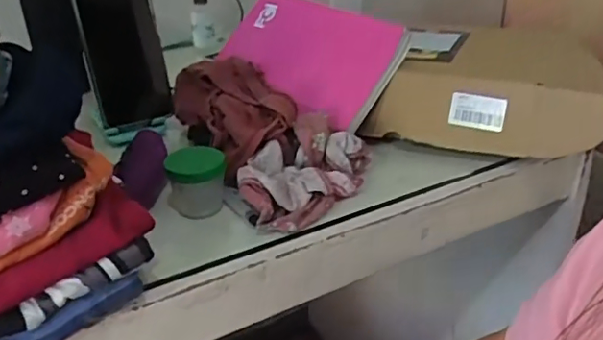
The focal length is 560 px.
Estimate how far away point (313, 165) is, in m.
0.46
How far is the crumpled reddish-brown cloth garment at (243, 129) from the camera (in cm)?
56.4
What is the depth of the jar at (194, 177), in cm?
47.9
